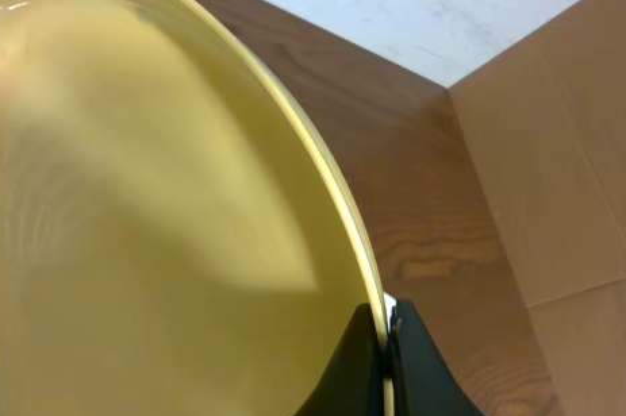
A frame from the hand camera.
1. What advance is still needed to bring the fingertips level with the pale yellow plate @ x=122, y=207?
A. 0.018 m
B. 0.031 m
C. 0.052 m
B
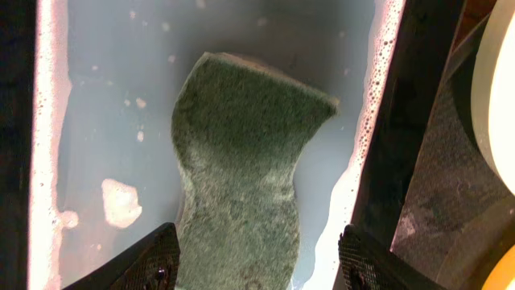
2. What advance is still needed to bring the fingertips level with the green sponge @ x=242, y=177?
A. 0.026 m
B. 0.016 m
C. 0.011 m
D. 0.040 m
D
